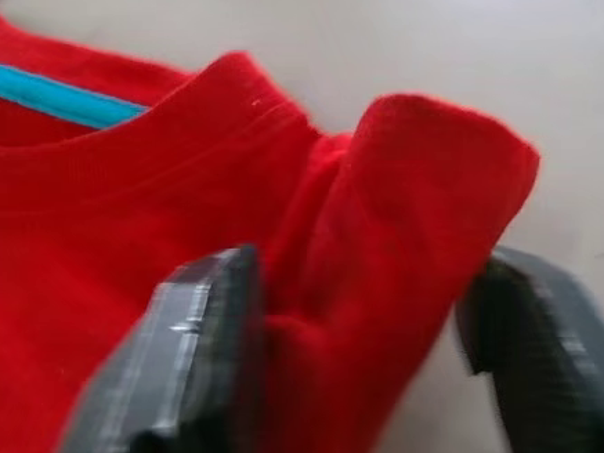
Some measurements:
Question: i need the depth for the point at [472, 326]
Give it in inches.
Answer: 3.4 inches

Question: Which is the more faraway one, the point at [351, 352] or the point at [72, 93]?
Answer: The point at [72, 93]

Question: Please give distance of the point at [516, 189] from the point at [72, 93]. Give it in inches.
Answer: 4.3 inches

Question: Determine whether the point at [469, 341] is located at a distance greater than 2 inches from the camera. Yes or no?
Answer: Yes

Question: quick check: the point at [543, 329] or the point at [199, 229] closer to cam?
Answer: The point at [543, 329]

